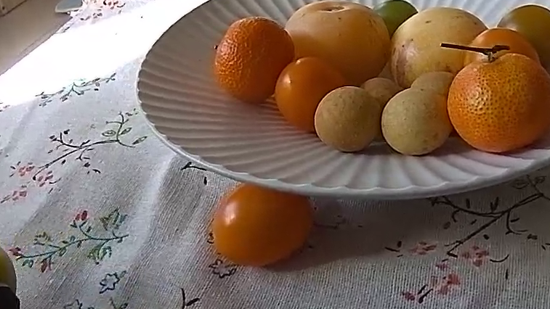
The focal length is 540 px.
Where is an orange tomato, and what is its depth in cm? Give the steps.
Position in the image: (258, 225)
Opposite edges: (213, 217), (307, 238)
Size in pixels = √((307 - 213)² + (238 - 217)²) = 96 px
Actual size ≈ 3.4 cm
Distance = focal length × actual size / size in pixels = 540 × 3.4 / 96 = 19.1 cm
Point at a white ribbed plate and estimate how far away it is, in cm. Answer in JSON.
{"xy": [246, 143], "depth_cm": 20.3}
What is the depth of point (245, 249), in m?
0.183
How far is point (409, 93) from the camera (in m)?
0.191
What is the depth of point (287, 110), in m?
0.217
